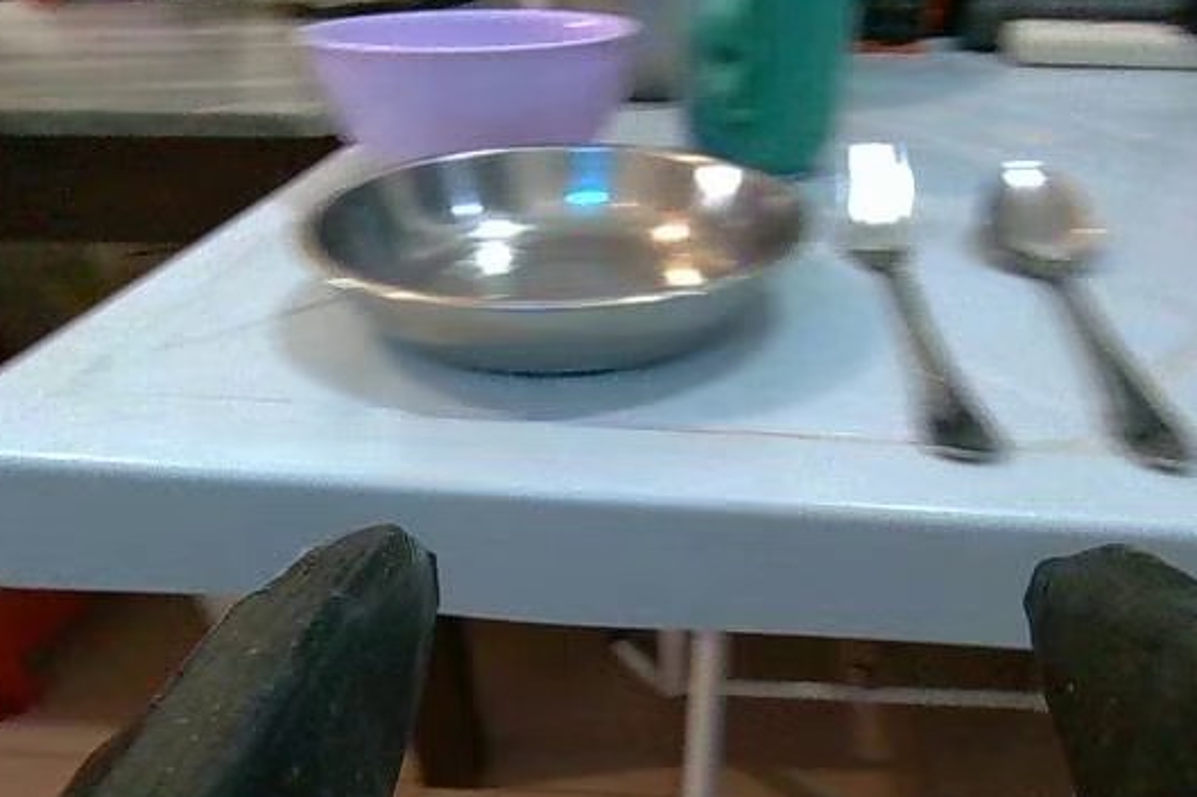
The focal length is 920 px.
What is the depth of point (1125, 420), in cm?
24.6
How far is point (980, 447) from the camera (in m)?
0.233
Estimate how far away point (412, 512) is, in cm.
22.1
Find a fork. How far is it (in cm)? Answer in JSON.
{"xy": [962, 431], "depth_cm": 23.9}
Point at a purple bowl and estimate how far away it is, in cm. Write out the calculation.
Location: (550, 89)
Edge pixels: (326, 92), (629, 70)
Size in the image = √((629 - 326)² + (92 - 70)²) = 304 px
Actual size ≈ 12.4 cm
Depth = focal length · actual size / size in the image = 920 · 12.4 / 304 = 37.5 cm
